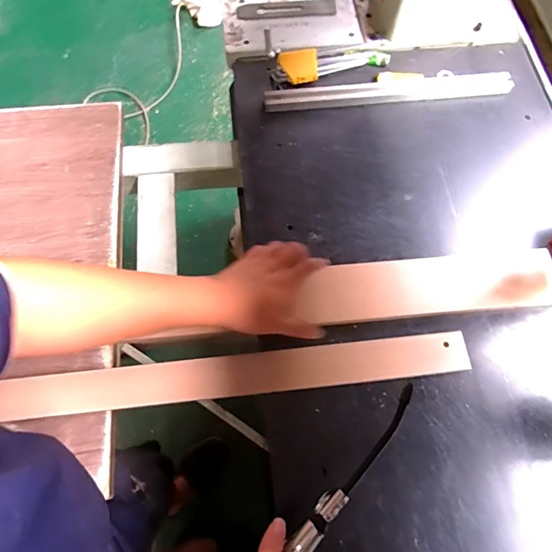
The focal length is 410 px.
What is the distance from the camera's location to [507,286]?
22.39 inches

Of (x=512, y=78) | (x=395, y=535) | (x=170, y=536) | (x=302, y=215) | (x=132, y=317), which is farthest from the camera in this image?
(x=170, y=536)

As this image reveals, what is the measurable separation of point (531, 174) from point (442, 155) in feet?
0.460

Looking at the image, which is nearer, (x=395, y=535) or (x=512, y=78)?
(x=395, y=535)

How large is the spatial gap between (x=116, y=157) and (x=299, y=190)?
0.290 metres

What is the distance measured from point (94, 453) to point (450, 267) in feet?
1.687

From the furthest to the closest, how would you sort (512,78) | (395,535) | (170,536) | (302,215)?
(170,536) → (512,78) → (302,215) → (395,535)

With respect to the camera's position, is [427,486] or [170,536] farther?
[170,536]

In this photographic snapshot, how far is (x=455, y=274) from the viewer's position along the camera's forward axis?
22.19 inches

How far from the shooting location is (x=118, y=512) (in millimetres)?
486

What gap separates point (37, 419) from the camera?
1.627 feet

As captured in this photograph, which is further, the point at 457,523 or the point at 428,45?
the point at 428,45

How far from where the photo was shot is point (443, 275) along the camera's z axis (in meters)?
0.556

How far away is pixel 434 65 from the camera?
715 millimetres

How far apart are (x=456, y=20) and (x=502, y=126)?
0.208 meters

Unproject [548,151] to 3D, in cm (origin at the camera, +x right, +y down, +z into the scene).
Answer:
(43.8, -20.0, 66.1)

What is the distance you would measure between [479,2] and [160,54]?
1.347 meters

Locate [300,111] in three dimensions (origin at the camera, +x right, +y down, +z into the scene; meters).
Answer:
(0.040, -0.272, 0.683)

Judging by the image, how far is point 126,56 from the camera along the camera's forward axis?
1712 millimetres

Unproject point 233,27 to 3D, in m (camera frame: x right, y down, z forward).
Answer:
(-0.076, -0.442, 0.731)

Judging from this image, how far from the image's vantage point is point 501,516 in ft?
1.592

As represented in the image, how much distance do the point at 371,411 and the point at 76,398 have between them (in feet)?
1.189

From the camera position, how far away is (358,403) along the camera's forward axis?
0.528m
